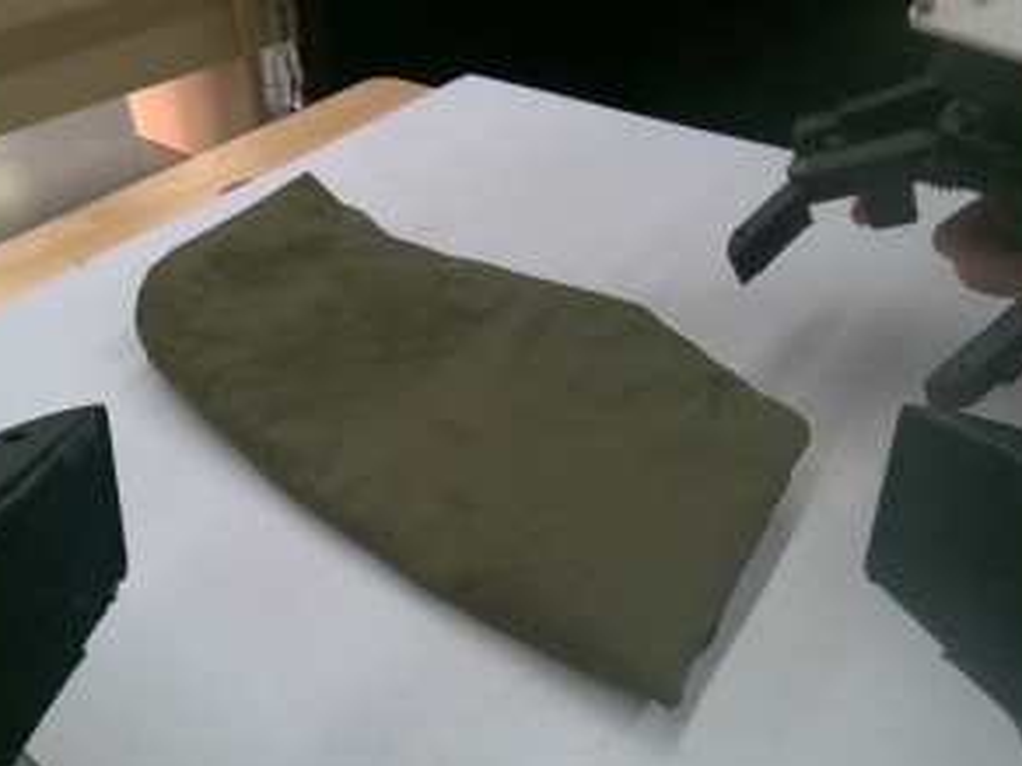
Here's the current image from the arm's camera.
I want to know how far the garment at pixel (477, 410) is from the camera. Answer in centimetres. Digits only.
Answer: 30.3
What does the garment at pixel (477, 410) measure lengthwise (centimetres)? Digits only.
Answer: 26.8
